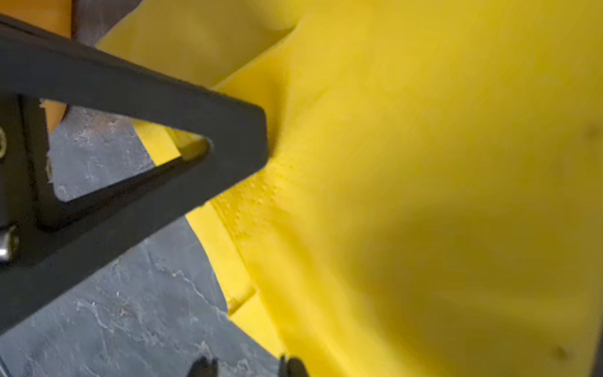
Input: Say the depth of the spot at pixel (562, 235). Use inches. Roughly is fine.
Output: 4 in.
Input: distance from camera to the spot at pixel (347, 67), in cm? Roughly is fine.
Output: 11 cm.
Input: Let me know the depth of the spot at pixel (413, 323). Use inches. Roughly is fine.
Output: 4 in.
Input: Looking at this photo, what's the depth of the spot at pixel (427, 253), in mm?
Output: 109 mm.
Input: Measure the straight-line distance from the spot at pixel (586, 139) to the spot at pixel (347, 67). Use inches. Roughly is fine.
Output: 2 in.
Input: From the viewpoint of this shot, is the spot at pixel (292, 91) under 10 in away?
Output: Yes.
